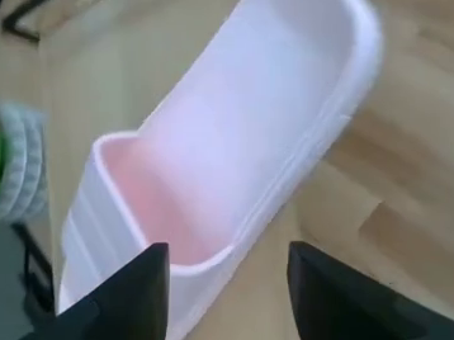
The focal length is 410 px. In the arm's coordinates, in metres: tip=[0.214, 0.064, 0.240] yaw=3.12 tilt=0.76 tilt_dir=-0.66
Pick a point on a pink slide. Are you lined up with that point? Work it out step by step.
Pink slide: at (190, 179)
Where the gripper would land if it went straight down: (415, 233)
Gap right in the picture ≈ -0.090 m
Gap up in the picture ≈ 0.034 m
Picture right, in the arm's axes = (cos(yaw), sin(yaw)) = (cos(3.12), sin(3.12)) = (-1.000, 0.022)
Picture up, in the arm's axes = (-sin(yaw), cos(yaw)) = (-0.022, -1.000)
Move = gap right × picture right + gap up × picture up = -0.090 × (-1.000, 0.022) + 0.034 × (-0.022, -1.000) = (0.089, -0.036) m
New position = tip + move = (0.214, 0.064) + (0.089, -0.036) = (0.303, 0.028) m
Length of the move = √(0.089² + (-0.036)²) = 0.096 m
Lined up (within 0.02 m)? 0.096 ≥ 0.02, so no
